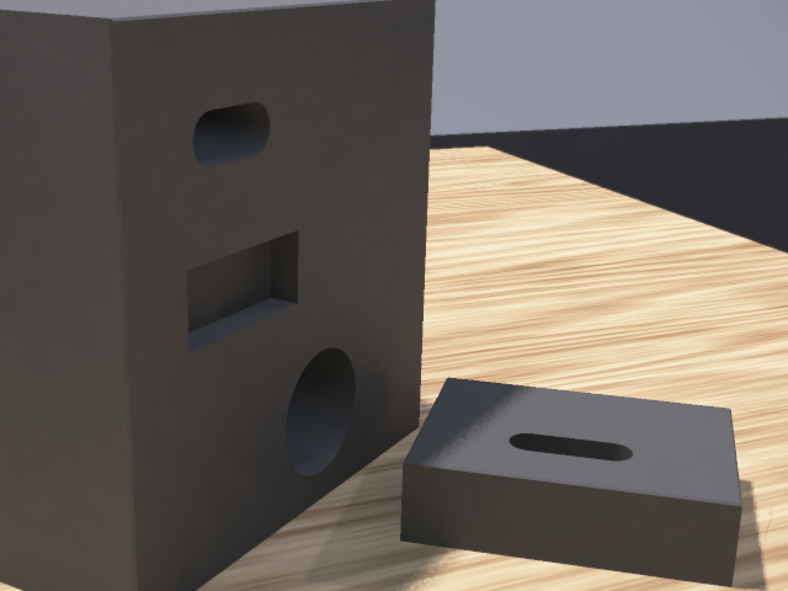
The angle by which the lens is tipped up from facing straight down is 73°.
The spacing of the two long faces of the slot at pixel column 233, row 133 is 1.0 cm.
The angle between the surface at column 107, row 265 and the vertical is 0°.
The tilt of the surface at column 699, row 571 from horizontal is 90°.
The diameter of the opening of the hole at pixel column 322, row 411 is 3.0 cm.
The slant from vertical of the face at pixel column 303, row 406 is 27°.
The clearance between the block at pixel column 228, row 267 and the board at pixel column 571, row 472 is 1.0 cm.
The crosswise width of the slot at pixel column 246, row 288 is 1.6 cm.
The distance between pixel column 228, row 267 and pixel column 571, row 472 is 8.4 cm.
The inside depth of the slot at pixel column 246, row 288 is 0.7 cm.
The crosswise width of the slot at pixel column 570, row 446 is 1.0 cm.
